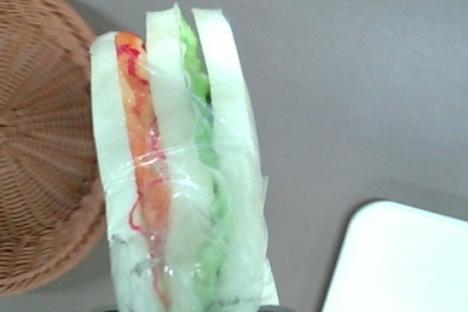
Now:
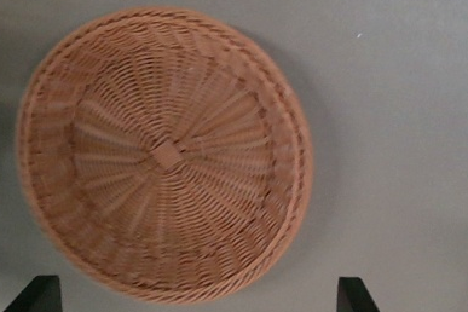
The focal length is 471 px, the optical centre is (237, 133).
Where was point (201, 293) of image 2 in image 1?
[9, 284]
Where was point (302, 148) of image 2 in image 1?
hidden
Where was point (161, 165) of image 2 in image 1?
out of view
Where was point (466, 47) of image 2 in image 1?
[302, 30]
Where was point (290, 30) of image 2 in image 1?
[124, 2]
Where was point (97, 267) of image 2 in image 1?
out of view
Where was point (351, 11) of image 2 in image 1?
out of view
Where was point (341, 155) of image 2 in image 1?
hidden
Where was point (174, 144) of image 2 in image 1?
out of view
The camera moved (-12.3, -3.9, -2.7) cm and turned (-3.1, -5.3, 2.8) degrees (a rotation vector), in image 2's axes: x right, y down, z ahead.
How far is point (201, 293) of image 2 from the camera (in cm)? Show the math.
Same point in image 1: (9, 284)
Lens distortion: small
Corrected for the turn = (9, 284) rotated by (3.1, 5.3, -2.8) degrees = (70, 260)
Shift in x = 70 - 201 = -131 px
Pixels from centre = 70 - 237 = -167 px
Depth = (focal length * move right - pixels from centre * move ahead) / shift = (471 * (-12.3) - (-167) * (-2.7)) / (-131) = (-5793.3 - 450.9) / (-131) = -6244.2 / (-131) = 47.7 cm
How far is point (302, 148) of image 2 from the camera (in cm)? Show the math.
Same point in image 1: hidden, so can't triangulate
Depth ~ 42.2 cm
